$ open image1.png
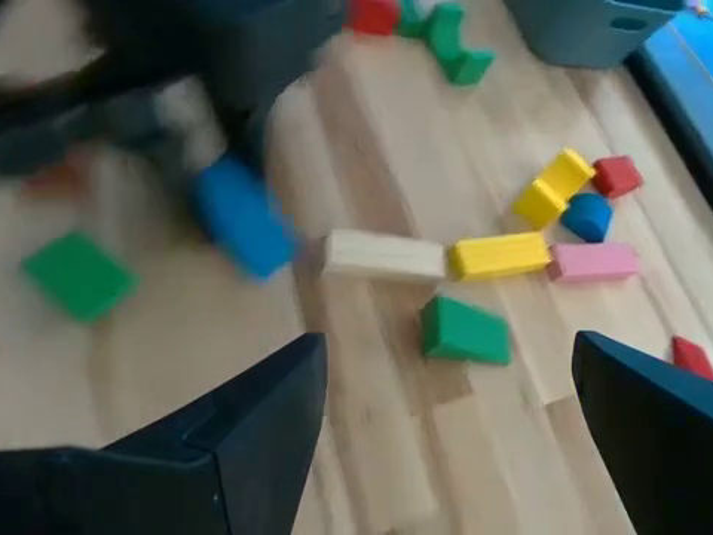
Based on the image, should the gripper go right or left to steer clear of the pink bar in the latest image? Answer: Left.
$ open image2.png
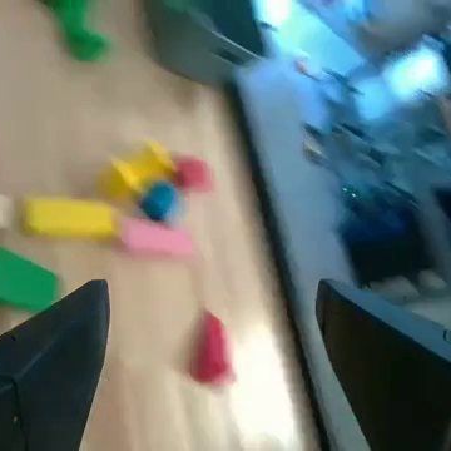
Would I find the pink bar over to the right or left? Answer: Left.
